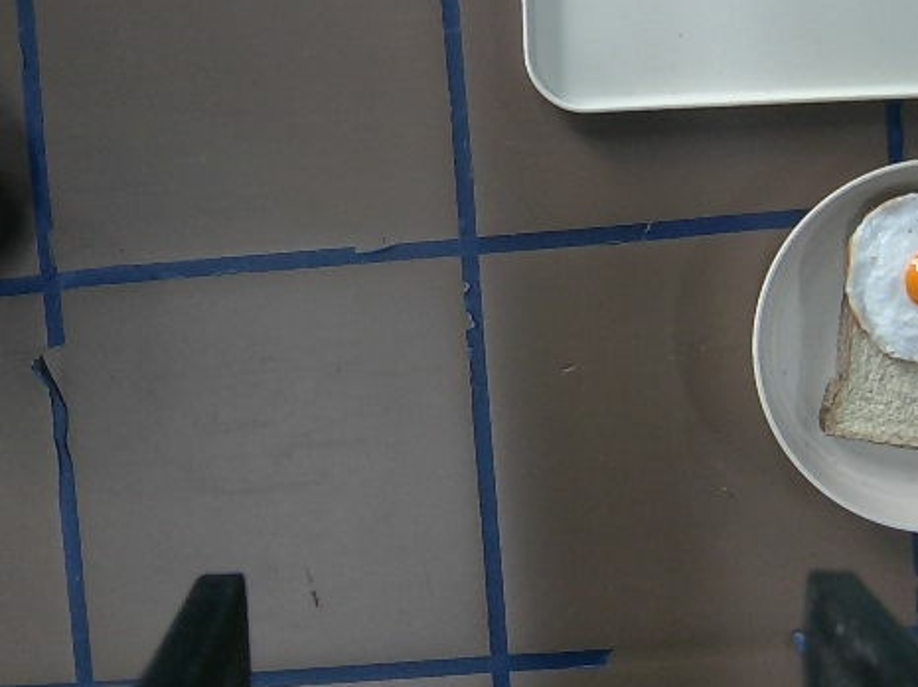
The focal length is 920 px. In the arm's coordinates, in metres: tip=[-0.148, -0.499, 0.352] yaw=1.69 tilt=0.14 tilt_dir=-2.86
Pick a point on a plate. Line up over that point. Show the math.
Plate: at (788, 362)
Spot straight below the gripper: (490, 383)
Gap right in the picture ~ 0.164 m
Gap up in the picture ~ 0.010 m
Picture right, in the arm's axes = (cos(yaw), sin(yaw)) = (cos(1.69), sin(1.69)) = (-0.119, 0.993)
Picture up, in the arm's axes = (-sin(yaw), cos(yaw)) = (-0.993, -0.119)
Move = gap right * picture right + gap up * picture up = 0.164 * (-0.119, 0.993) + 0.010 * (-0.993, -0.119) = (-0.029, 0.162) m
Target = tip + move = (-0.148, -0.499) + (-0.029, 0.162) = (-0.177, -0.337) m
Length of the move = sqrt((-0.029)**2 + 0.162**2) = 0.165 m
Lined up already (within 0.02 m)? 0.165 >= 0.02, so no
